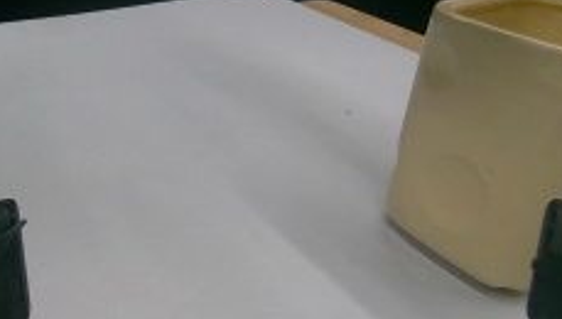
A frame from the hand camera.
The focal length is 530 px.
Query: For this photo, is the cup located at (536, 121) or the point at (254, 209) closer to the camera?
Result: The cup located at (536, 121)
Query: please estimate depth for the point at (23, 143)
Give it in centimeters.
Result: 31 centimeters
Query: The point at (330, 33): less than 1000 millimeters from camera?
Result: Yes
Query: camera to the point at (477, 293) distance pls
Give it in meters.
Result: 0.24 meters
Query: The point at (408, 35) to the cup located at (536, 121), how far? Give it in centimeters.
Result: 40 centimeters
